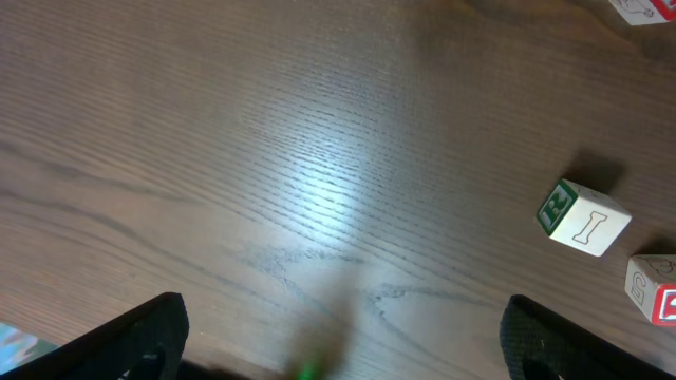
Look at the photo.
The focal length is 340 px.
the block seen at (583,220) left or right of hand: right
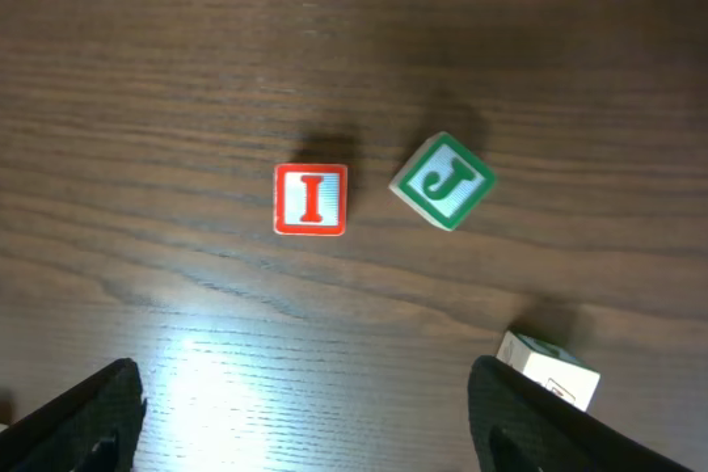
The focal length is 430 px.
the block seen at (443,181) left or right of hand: right
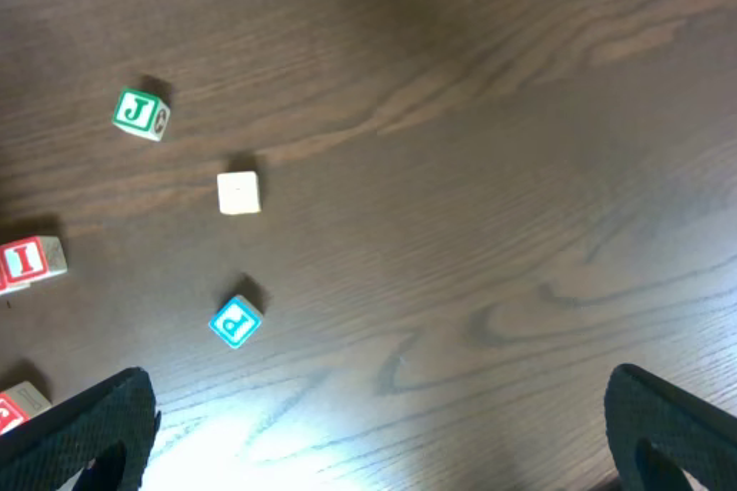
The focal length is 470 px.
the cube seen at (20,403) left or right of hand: left
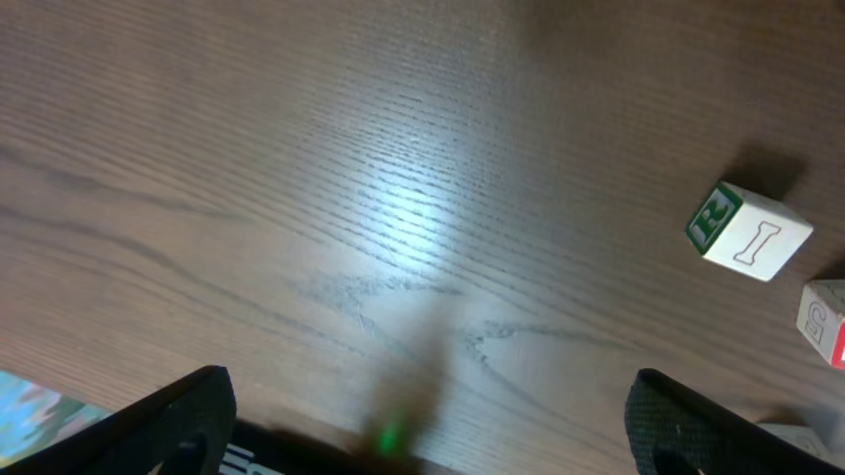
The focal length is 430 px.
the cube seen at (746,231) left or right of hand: right
